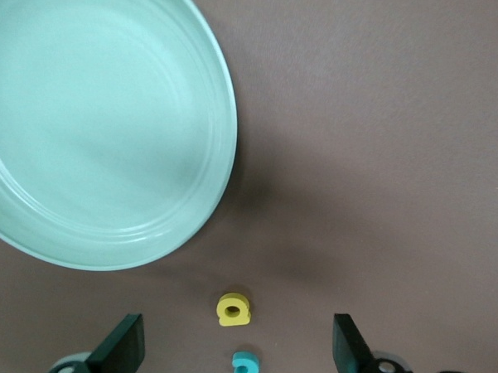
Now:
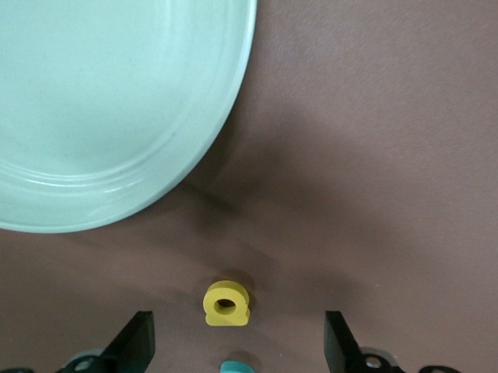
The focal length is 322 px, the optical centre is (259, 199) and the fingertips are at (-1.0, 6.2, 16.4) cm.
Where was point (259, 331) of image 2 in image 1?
[259, 327]
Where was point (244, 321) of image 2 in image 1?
[246, 321]
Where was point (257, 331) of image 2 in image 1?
[257, 327]
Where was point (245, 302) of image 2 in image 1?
[246, 307]
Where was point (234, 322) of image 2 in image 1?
[240, 322]
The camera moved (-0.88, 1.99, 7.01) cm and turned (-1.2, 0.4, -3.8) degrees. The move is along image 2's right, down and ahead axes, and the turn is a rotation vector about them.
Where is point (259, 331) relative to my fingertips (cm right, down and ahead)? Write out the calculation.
In image 1: (259, 327)
Lens distortion: small, but the shift is too small to rely on once the turn is undone
Estimated depth ≈ 18.7 cm
Right of the camera = (x - centre x) × depth / focal length = (259 - 259) × 18.7 / 322 = 0.0 cm
Down from the camera = (y - centre y) × depth / focal length = (331 - 199) × 18.7 / 322 = 7.7 cm
Offset = (right, down, depth) - fingertips = (0.0, 7.7, 18.7) - (-1.0, 6.2, 16.4) = (1.0, 1.5, 2.3) cm
Would the fingertips close on that exact spot? no
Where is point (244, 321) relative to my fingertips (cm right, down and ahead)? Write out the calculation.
In image 1: (246, 321)
Lens distortion: small, but the shift is too small to rely on once the turn is undone
Estimated depth ≈ 17.7 cm
Right of the camera = (x - centre x) × depth / focal length = (244 - 259) × 17.7 / 322 = -0.8 cm
Down from the camera = (y - centre y) × depth / focal length = (321 - 199) × 17.7 / 322 = 6.7 cm
Offset = (right, down, depth) - fingertips = (-0.8, 6.7, 17.7) - (-1.0, 6.2, 16.4) = (0.2, 0.5, 1.3) cm
Would the fingertips close on that exact spot? maybe
